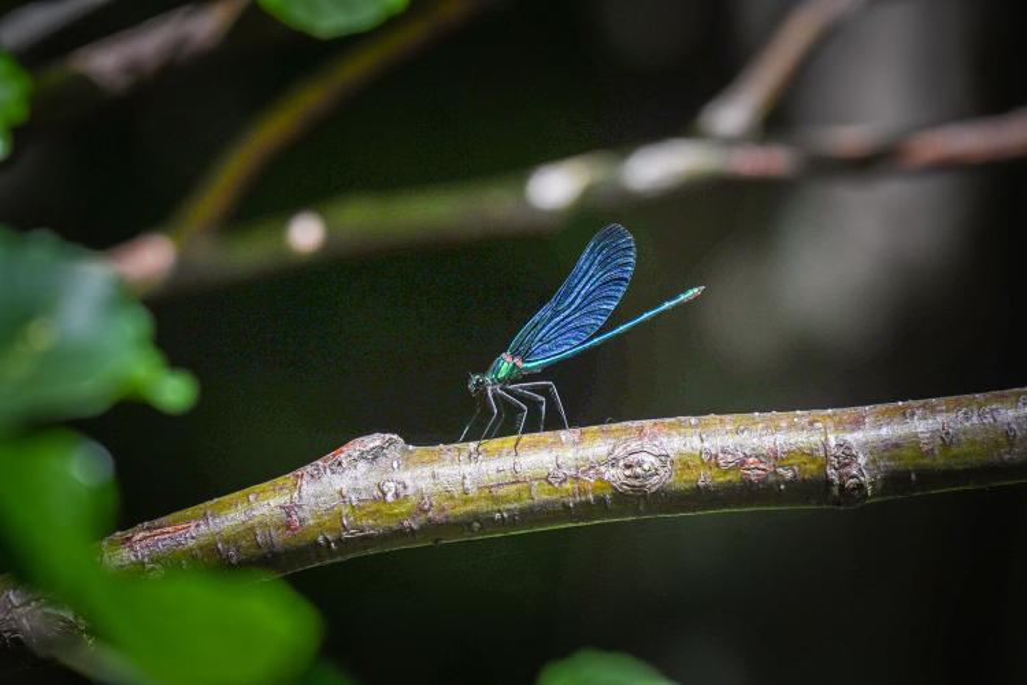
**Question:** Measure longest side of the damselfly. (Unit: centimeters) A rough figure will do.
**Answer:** approx. 5 cm

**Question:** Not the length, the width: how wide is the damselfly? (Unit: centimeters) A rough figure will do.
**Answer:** approx. 1 cm

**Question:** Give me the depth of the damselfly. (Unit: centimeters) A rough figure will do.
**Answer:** approx. 26 cm

